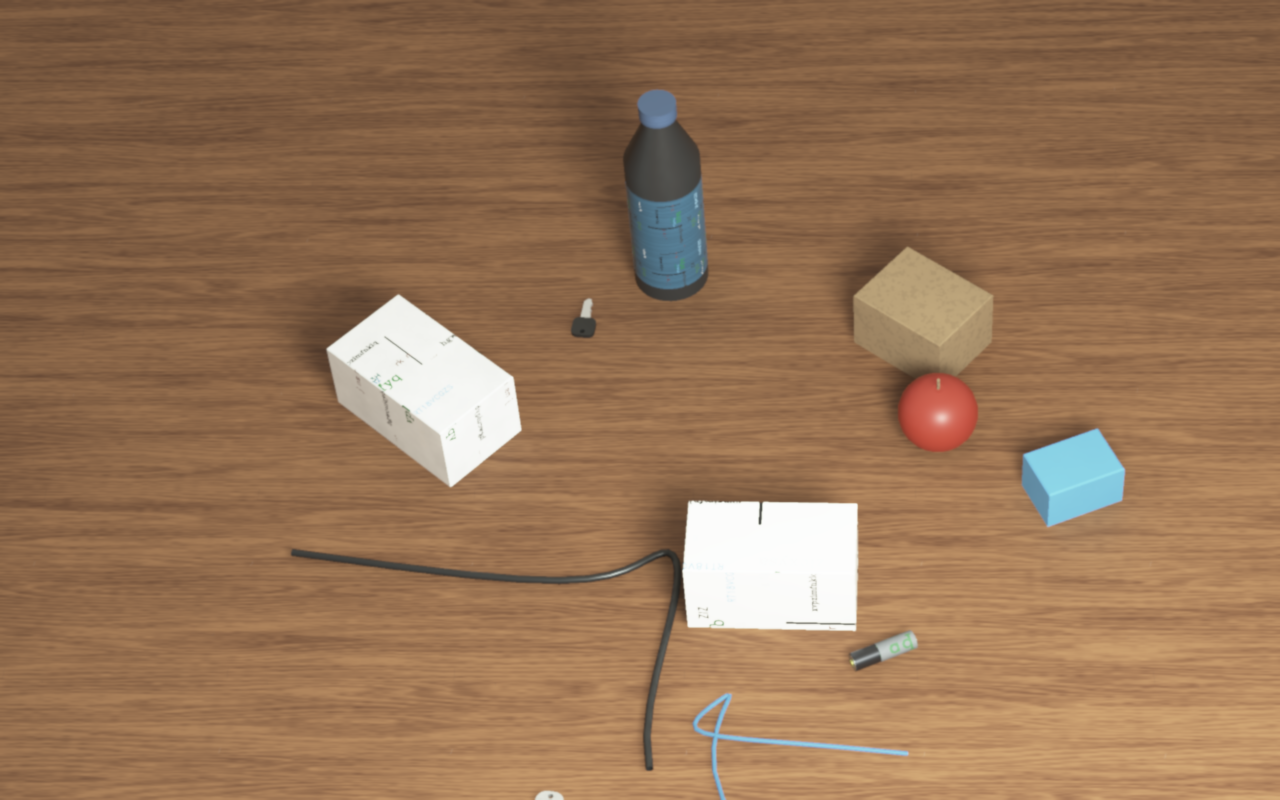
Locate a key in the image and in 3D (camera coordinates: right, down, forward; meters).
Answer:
[584,322], at (-0.045, -0.063, 2.375)

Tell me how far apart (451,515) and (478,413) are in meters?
0.083

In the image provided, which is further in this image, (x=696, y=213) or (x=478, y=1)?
(x=478, y=1)

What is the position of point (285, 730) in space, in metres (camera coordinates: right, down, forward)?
(-0.261, 0.243, 2.138)

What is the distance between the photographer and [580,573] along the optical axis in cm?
221.4

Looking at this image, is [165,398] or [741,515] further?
[165,398]

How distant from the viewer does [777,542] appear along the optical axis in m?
2.131

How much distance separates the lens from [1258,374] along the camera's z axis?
90.39 inches

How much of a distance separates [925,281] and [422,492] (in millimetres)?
432

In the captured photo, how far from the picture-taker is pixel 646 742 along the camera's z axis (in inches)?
82.79

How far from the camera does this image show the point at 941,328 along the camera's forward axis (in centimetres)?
227.4

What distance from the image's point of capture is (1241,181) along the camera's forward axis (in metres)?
2.433

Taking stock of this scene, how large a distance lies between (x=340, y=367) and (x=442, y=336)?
84 mm

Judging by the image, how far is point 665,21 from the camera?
102.75 inches

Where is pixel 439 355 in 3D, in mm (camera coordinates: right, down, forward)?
(-157, -35, 2279)

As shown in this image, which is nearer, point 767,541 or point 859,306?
point 767,541

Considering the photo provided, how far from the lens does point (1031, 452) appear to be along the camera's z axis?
7.249 feet

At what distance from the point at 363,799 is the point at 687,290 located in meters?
0.532
